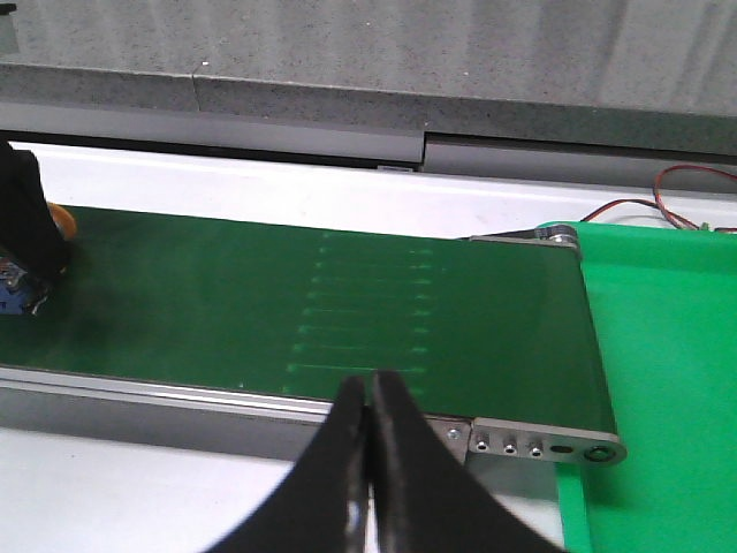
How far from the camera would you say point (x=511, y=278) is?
Roughly 15.3 inches.
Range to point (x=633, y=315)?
Somewhere near 17.9 inches.
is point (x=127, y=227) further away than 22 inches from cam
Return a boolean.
False
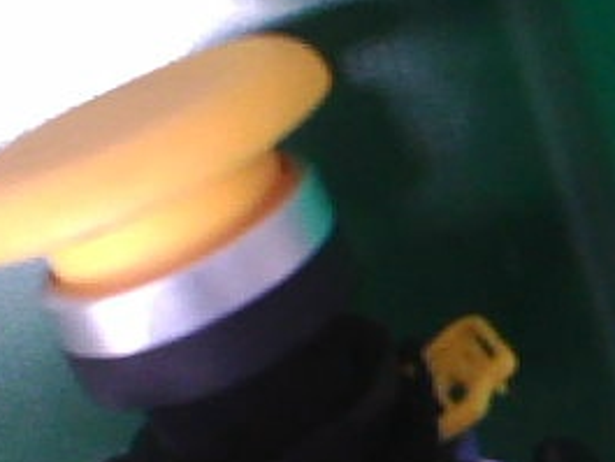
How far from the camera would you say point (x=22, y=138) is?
Roughly 4.3 inches.
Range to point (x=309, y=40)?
Somewhere near 5.7 inches.
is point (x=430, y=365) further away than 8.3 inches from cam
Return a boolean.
False
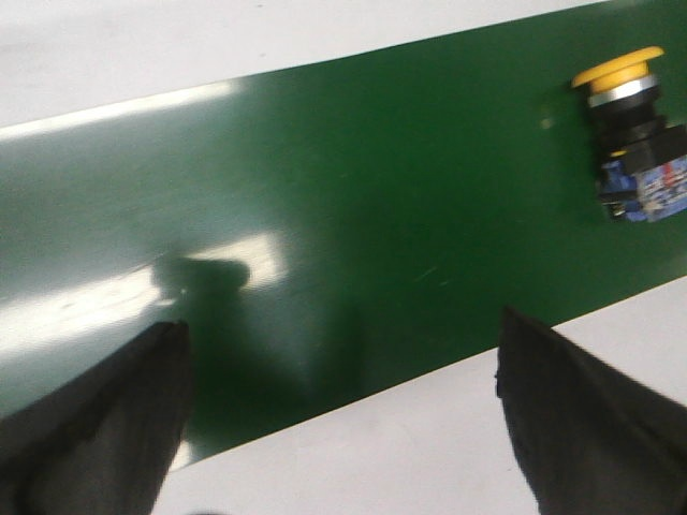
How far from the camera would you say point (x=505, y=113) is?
Roughly 10.1 inches.
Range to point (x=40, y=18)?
Somewhere near 10.4 inches.
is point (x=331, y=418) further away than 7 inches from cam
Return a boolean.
True
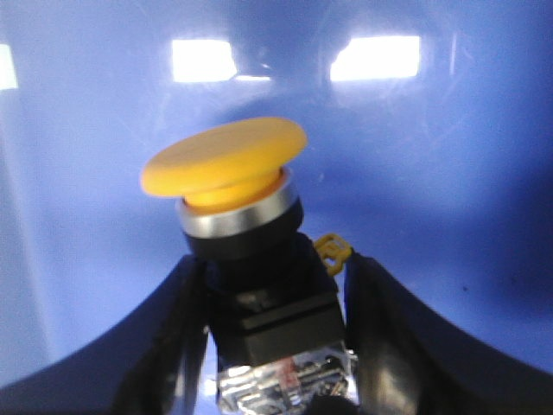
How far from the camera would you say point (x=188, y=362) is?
Roughly 3.8 inches.
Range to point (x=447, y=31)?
Somewhere near 5.3 inches.
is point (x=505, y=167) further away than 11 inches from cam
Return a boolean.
False
